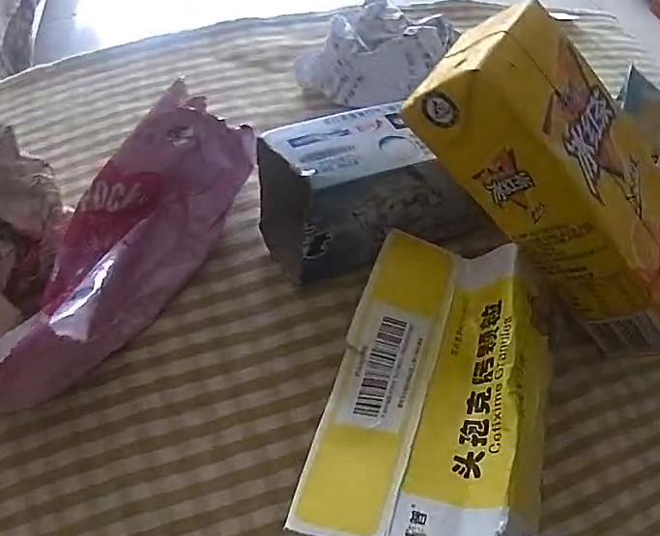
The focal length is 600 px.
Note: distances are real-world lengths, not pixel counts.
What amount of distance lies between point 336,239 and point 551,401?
9.9 centimetres

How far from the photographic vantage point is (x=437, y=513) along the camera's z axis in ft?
0.49

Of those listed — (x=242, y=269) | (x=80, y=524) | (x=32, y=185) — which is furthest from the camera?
(x=242, y=269)

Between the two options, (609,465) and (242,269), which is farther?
(242,269)

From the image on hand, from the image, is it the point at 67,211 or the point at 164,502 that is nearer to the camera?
the point at 164,502

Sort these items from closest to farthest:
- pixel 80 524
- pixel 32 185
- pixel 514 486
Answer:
1. pixel 514 486
2. pixel 80 524
3. pixel 32 185

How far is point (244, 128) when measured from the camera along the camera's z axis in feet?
0.74

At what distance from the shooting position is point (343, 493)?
0.508 feet

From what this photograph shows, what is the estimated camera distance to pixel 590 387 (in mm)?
210

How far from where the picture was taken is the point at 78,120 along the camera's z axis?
0.29m

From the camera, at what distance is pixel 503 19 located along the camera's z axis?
178mm

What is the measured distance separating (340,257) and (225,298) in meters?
0.05

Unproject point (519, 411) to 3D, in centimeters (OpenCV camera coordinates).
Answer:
(5.5, 4.1, 16.3)

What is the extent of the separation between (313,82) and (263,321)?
0.14 meters

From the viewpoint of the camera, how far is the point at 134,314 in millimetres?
212

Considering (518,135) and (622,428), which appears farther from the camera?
(622,428)

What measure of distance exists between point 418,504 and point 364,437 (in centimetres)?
2.6

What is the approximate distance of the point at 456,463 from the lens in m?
0.16

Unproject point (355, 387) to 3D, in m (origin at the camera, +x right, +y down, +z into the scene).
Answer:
(0.008, 0.037, 0.180)

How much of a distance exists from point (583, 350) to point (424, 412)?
88mm

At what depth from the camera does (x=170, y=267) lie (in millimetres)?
226

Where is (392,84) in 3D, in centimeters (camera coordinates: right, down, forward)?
(2.7, -8.9, 27.6)

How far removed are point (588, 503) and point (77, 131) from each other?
29.1 cm
